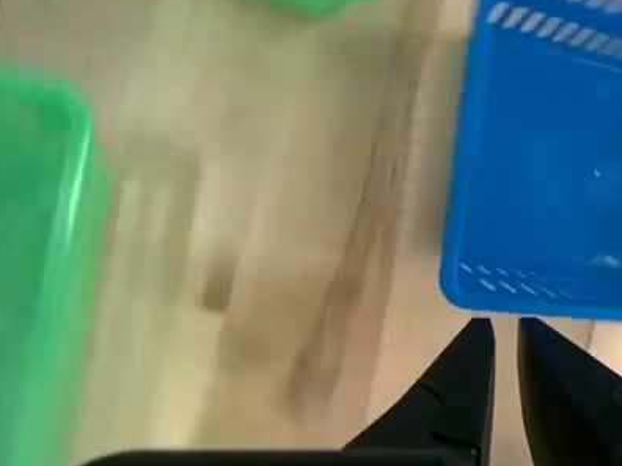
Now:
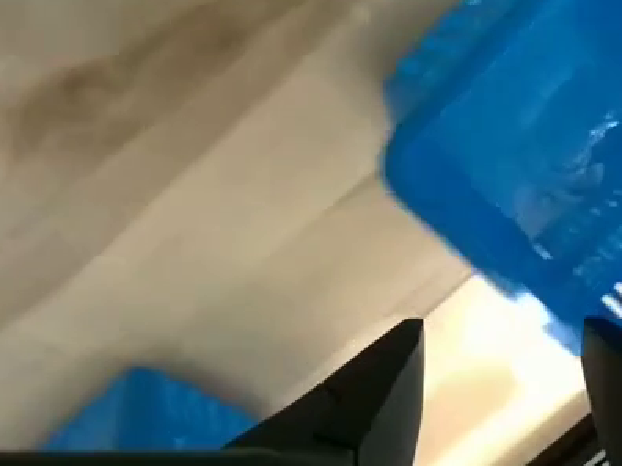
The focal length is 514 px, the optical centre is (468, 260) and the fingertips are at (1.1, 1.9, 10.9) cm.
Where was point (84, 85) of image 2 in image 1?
[308, 359]
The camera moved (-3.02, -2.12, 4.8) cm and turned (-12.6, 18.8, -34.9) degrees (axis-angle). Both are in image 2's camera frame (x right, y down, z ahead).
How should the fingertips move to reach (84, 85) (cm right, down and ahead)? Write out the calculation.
Match in image 1: (308, 359)
Lens distortion: small, but the shift is too small to rely on once the turn is undone
Depth ≈ 11.3 cm
Right of the camera ≈ -8.6 cm
Down from the camera ≈ -3.9 cm
Offset = (right, down, depth) - fingertips = (-8.6, -3.9, 11.3) - (1.1, 1.9, 10.9) = (-9.7, -5.8, 0.4) cm
Between the fingers? no
